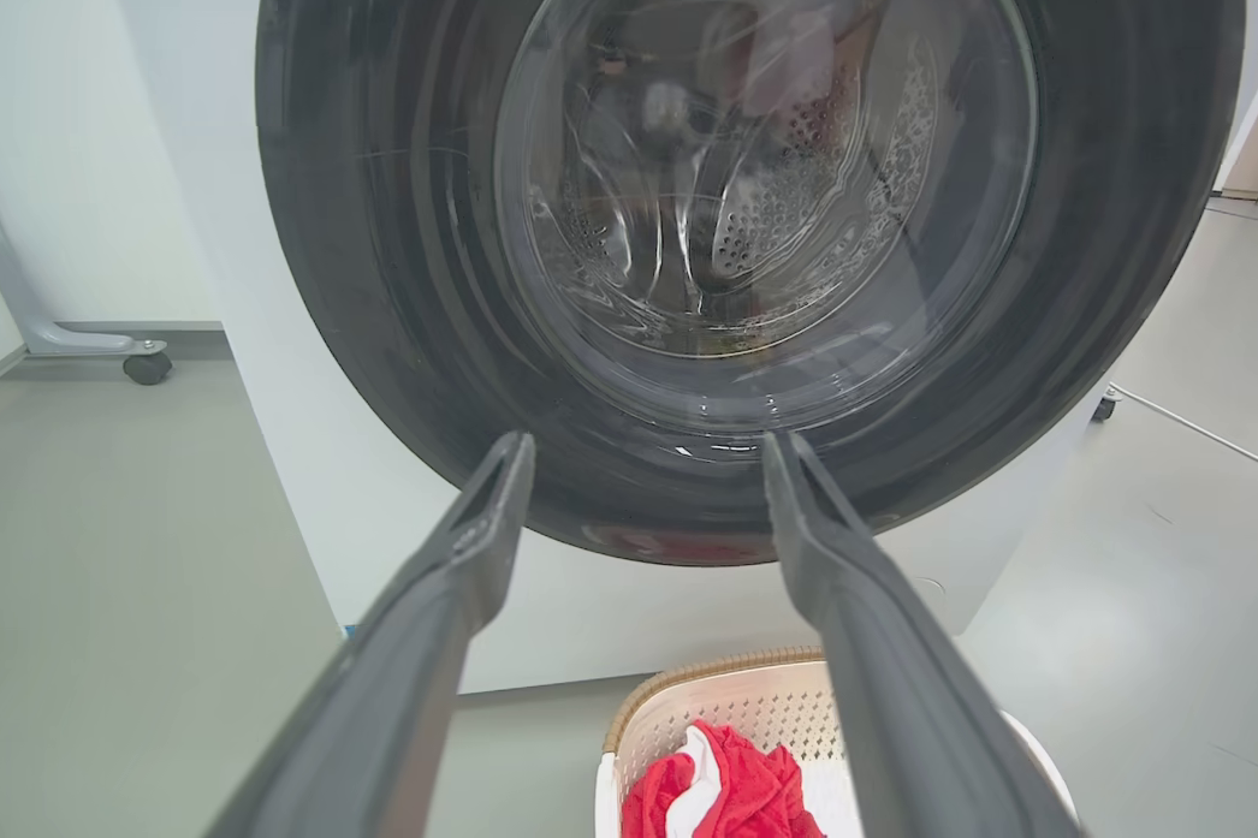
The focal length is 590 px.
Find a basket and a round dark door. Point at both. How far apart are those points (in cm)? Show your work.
Basket: pixel (740, 707), depth ≈ 47.5 cm
Round dark door: pixel (355, 274), depth ≈ 28.4 cm
Difference across the image ≈ 37.2 cm
Depth difference = 47.5 - 28.4 = 19.1 cm
Distance = √(difference across the image² + depth difference²) = √(37.2² + 19.1²) = 41.8 cm
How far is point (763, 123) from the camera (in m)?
0.330
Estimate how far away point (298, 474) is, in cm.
38.4
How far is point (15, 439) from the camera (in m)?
0.793
